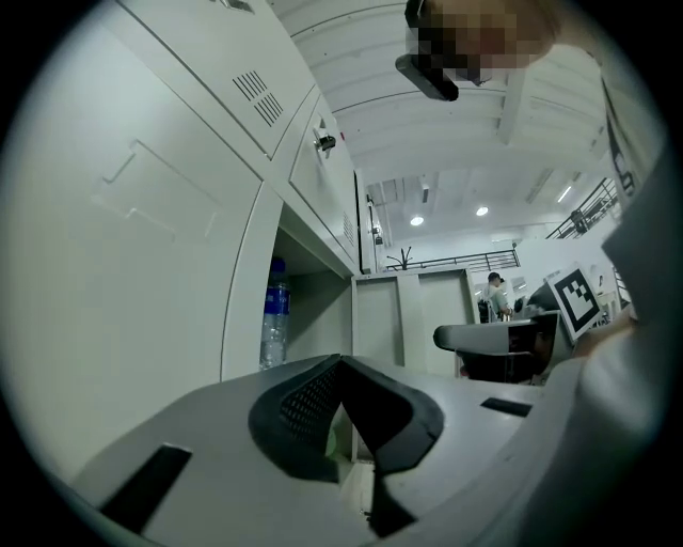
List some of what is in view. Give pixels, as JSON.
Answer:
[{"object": "person", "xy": [494, 294]}, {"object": "water bottle", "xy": [274, 315]}]

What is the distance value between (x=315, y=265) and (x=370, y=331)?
0.19 metres

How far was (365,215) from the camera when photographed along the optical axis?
19.34 inches

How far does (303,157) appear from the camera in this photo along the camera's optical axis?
0.19 metres

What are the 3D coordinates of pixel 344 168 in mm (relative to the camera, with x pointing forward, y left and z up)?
(401, -8, 295)

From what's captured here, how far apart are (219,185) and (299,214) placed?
9.8cm

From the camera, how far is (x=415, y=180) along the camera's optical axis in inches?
131.93

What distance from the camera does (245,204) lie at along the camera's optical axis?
0.10 metres

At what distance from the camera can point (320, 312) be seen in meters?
0.38

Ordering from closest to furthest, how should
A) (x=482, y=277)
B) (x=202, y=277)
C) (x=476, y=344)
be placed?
(x=202, y=277) < (x=476, y=344) < (x=482, y=277)

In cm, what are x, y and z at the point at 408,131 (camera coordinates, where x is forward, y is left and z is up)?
(105.2, -57.1, 121.5)

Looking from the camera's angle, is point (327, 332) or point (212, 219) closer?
point (212, 219)

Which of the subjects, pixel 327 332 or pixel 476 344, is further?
pixel 327 332

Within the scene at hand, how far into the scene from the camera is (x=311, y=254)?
321 millimetres

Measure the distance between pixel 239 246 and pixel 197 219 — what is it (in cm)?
3.2

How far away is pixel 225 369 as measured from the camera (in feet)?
0.24

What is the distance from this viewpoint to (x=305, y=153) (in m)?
0.20

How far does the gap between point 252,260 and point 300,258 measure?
0.23 metres
